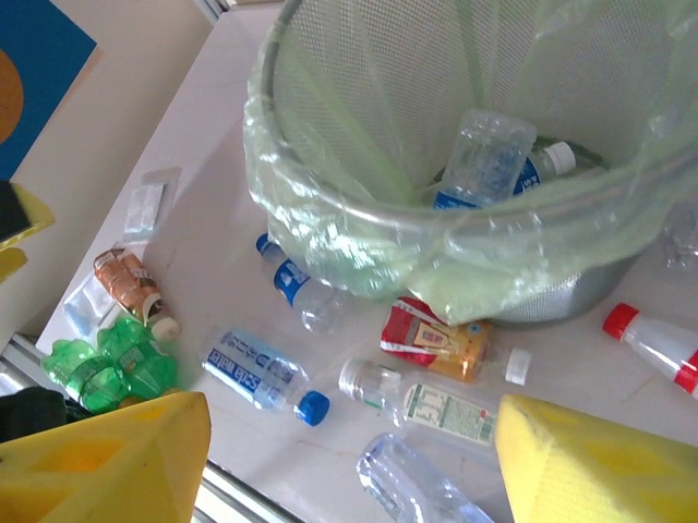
Query: in the image, relative to the blue-lettered bottle at (241,360), is the green bottle at (88,375) left or right?
Result: left
Query: i need to know: does the red-labelled bottle at (668,345) go farther from the camera or closer to the camera when it's moved to the green bottle at (88,375)?
Result: farther
Query: Is the blue-lettered bottle at (241,360) too wide to fit between the fingers when they open to 100 millimetres?
Result: no
Query: Along the camera's axes, how far is it from the red-labelled bottle at (668,345) to the blue-lettered bottle at (241,360) in each of left/right, up/down and forward/back?
Result: 364 millimetres left; 38 millimetres down; 121 millimetres forward
